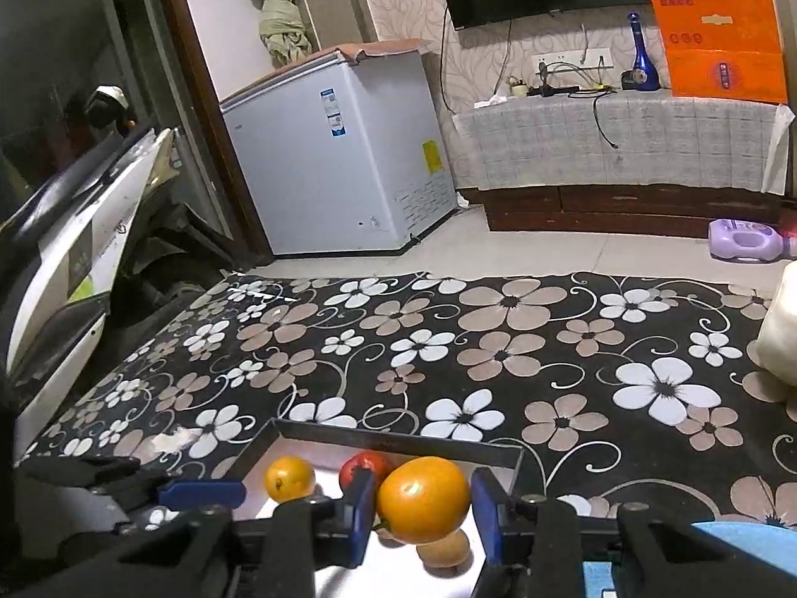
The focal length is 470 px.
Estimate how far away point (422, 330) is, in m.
0.443
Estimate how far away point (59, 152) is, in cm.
170.0
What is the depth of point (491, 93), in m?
1.865
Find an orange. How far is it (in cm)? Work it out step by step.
Position in the image: (425, 499)
Opposite edges: (386, 522), (464, 478)
Apparent span = sqrt((464 - 386)^2 + (522 - 478)^2) = 90 px
Physical span: about 2.6 cm
Distance = focal length * physical span / apparent span = 470 * 2.6 / 90 = 13.6 cm
